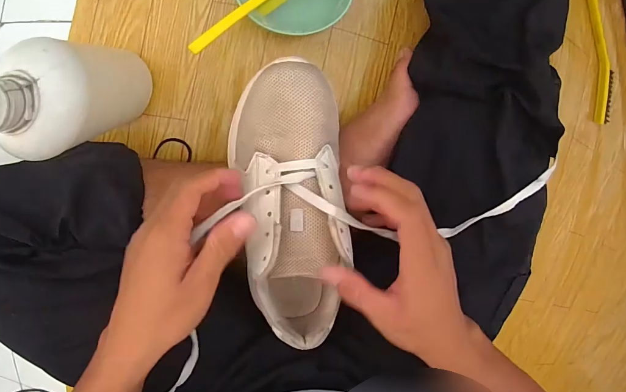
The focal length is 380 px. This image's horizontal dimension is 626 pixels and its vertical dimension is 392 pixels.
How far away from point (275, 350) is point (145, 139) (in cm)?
26.4

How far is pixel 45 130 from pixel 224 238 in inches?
5.33

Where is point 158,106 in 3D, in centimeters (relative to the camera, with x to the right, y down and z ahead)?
(-16.3, -10.1, 37.6)

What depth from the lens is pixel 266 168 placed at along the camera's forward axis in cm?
29.7

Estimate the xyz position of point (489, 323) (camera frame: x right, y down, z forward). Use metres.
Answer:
(0.175, 0.114, 0.318)

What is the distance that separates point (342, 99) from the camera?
1.324 ft

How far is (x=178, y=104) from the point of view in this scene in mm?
378

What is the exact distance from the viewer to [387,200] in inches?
9.78

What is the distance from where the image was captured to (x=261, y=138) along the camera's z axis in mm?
304

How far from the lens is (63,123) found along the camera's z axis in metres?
0.19

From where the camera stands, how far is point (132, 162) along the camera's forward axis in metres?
0.32

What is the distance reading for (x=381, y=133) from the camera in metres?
0.35

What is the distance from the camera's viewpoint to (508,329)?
1.806 ft

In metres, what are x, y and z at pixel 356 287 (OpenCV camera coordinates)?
(0.031, 0.062, 0.254)
